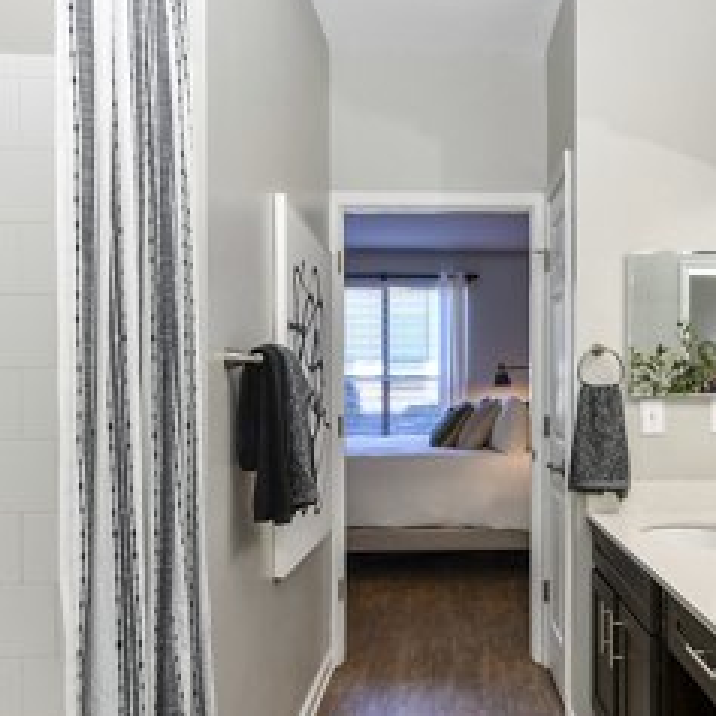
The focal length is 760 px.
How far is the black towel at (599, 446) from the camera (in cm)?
247.7
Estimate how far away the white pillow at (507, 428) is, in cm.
501.2
